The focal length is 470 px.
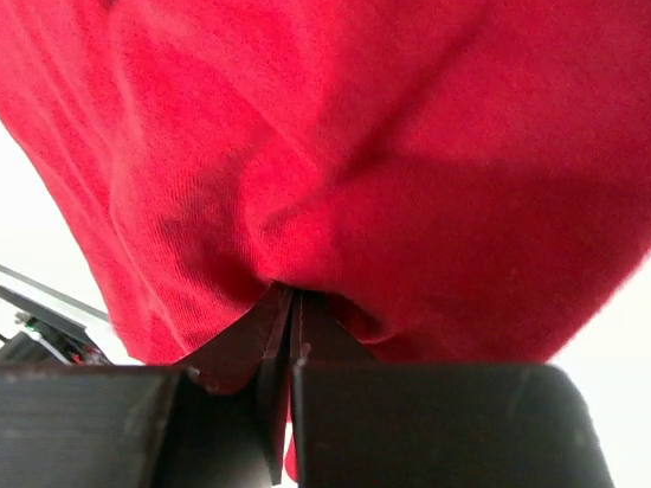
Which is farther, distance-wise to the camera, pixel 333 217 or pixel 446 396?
pixel 333 217

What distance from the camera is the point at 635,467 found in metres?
0.139

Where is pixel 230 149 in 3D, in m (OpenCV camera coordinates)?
(-0.024, -0.024, 0.117)

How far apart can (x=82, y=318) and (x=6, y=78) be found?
25.3 centimetres

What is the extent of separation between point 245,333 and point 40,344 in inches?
17.25

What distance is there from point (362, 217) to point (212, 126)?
0.044 meters

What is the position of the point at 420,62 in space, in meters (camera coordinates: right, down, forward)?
(0.018, -0.035, 0.089)

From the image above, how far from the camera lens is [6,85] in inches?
6.15

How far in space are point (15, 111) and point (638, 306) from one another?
0.660 feet

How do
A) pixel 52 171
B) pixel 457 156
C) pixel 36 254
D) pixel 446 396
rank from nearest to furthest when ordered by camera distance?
1. pixel 446 396
2. pixel 457 156
3. pixel 52 171
4. pixel 36 254

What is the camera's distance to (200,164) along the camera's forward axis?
12.1 centimetres

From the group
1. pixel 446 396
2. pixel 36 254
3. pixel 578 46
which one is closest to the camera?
pixel 446 396

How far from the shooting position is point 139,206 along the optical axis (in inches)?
5.33

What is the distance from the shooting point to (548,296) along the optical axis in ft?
0.363

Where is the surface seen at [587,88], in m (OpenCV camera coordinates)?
(0.046, -0.028, 0.082)

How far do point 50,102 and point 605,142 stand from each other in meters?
0.158

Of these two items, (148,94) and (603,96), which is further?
(148,94)

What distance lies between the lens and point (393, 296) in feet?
0.397

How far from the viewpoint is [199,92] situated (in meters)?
0.112

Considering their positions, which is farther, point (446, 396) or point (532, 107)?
point (532, 107)

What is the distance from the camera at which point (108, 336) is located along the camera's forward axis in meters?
0.354

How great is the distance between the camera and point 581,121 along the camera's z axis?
0.280ft

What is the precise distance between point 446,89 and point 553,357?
78 mm
